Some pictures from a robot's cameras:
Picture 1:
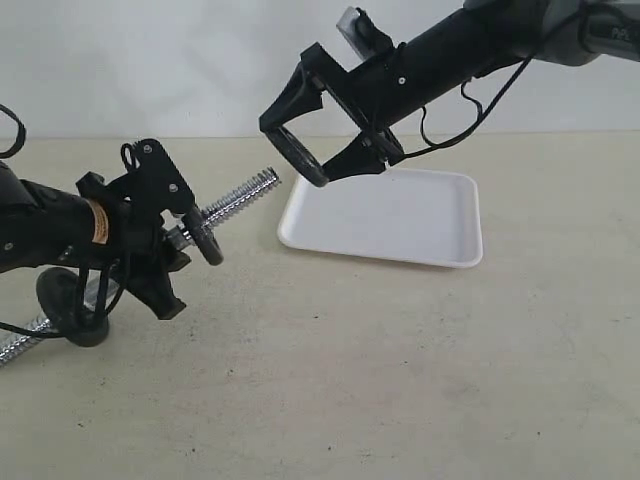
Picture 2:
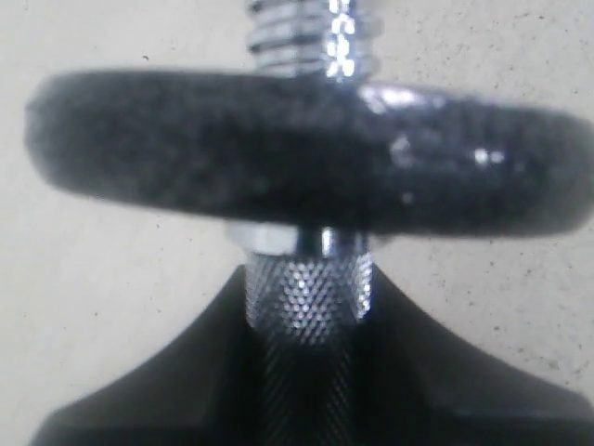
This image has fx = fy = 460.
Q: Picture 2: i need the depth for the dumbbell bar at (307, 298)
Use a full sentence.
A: The dumbbell bar at (307, 298) appears at a camera distance of 0.089 m.
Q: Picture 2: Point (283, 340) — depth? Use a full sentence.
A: The depth of point (283, 340) is 0.091 m.
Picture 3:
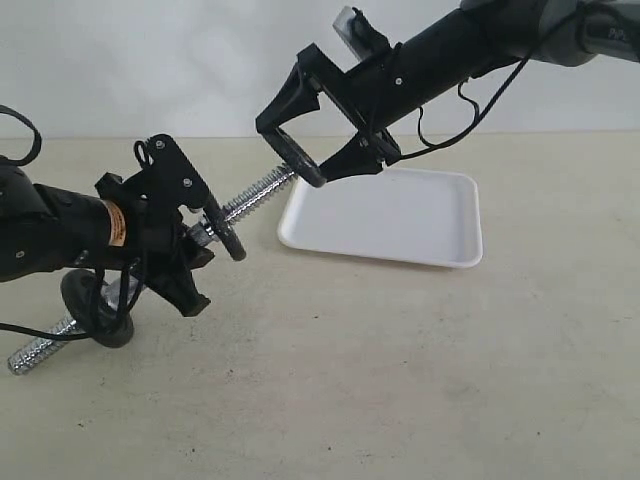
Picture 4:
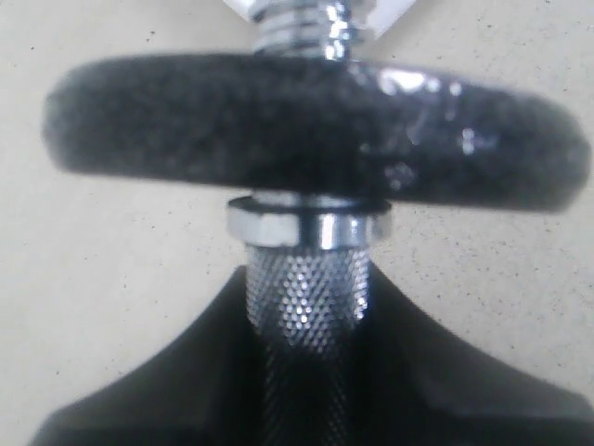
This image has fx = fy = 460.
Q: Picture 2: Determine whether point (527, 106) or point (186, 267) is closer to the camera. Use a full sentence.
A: Comparing point (527, 106) with point (186, 267), the nearer to the camera is point (527, 106).
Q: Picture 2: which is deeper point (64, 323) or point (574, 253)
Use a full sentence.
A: Out of point (64, 323) and point (574, 253), the one further from the camera is point (64, 323).
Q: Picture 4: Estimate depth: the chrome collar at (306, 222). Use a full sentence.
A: Seen from the camera, the chrome collar at (306, 222) lies at a depth of 0.086 m.
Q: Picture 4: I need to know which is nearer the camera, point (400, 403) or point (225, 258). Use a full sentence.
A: Between point (400, 403) and point (225, 258), the one that comes first in depth is point (400, 403).
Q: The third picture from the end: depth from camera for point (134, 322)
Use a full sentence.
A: Seen from the camera, point (134, 322) lies at a depth of 0.227 m.
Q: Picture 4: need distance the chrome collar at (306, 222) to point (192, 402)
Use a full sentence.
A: Measured point to point, the chrome collar at (306, 222) and point (192, 402) are 0.037 m apart.
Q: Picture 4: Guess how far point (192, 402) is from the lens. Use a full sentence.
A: Seen from the camera, point (192, 402) lies at a depth of 0.061 m.
